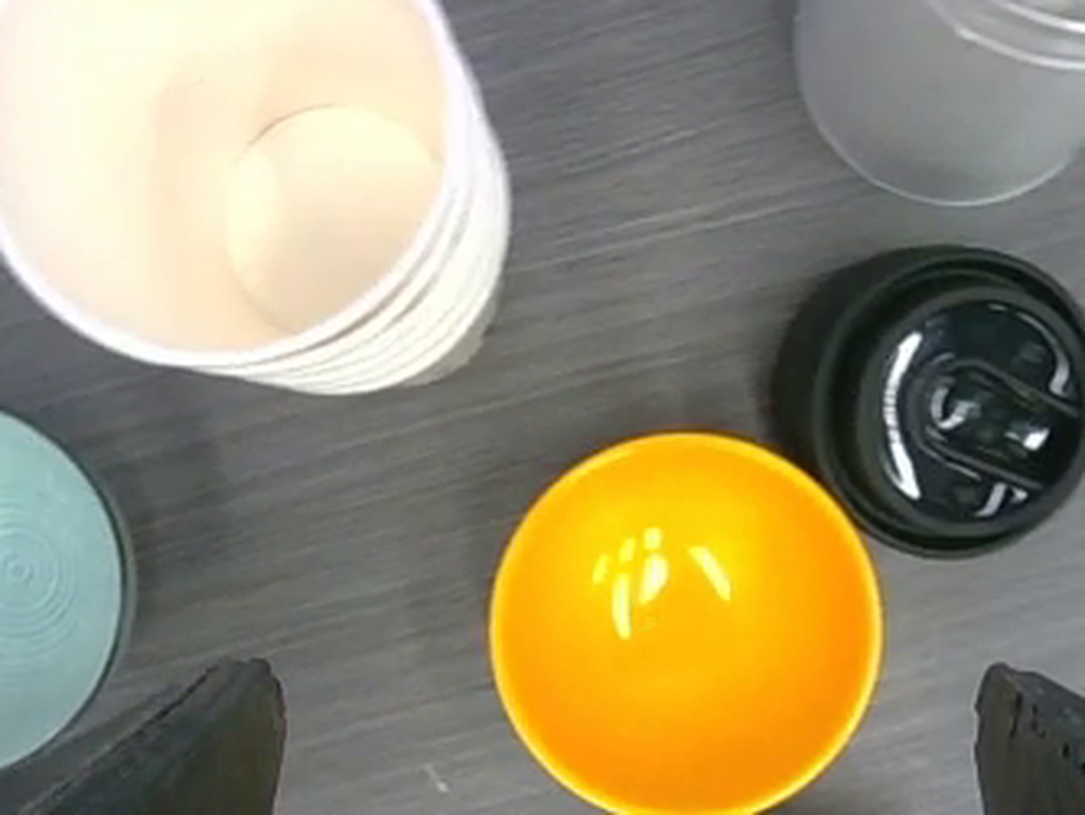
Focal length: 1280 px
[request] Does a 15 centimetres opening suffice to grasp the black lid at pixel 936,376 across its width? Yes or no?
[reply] Yes.
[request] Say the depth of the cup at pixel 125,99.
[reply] Approximately 25.7 centimetres.
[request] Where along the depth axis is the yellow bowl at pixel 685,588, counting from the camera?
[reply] Approximately 40.1 centimetres.
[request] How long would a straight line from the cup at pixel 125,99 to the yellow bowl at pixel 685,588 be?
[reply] Approximately 21.3 centimetres.
